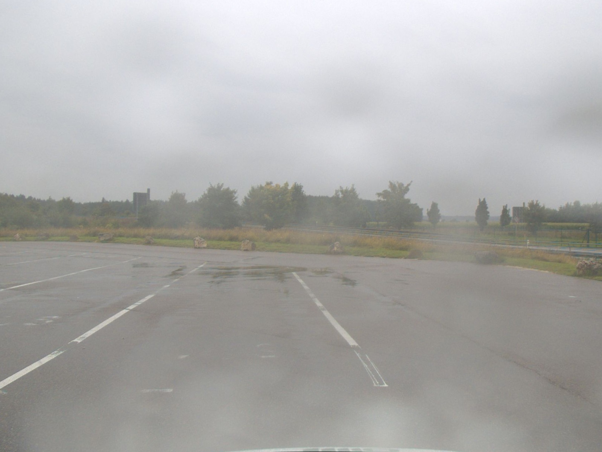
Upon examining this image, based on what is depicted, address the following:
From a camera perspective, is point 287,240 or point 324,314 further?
point 287,240

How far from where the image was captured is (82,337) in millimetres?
8354

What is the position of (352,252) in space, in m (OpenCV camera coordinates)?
(2.68, 1.34, 31.52)

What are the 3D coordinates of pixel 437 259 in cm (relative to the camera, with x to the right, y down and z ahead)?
(608, 142, 2688)

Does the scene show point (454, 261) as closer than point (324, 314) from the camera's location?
No

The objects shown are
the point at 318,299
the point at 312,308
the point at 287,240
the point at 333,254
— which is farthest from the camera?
the point at 287,240

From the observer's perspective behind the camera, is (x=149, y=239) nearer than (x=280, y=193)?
Yes

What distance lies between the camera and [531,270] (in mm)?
19925

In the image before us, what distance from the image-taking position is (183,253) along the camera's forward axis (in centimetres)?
3344

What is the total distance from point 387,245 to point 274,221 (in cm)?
3966

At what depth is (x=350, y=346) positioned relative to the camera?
770 centimetres

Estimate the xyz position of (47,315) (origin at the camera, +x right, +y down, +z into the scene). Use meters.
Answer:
(-4.23, 1.43, 10.29)

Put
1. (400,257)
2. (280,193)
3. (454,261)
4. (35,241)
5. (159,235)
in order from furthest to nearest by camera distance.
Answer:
(280,193) → (35,241) → (159,235) → (400,257) → (454,261)

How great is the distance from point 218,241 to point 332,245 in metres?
11.3

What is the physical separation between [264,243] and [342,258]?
10.6 metres

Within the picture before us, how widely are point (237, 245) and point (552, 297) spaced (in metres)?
27.0

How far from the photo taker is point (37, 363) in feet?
22.0

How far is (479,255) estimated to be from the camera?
24.6 metres

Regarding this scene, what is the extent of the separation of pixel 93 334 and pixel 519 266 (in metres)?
16.9

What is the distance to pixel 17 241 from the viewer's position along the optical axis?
182ft

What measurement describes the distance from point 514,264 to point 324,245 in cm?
1440

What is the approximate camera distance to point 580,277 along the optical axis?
17081mm

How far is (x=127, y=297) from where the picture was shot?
43.0 feet
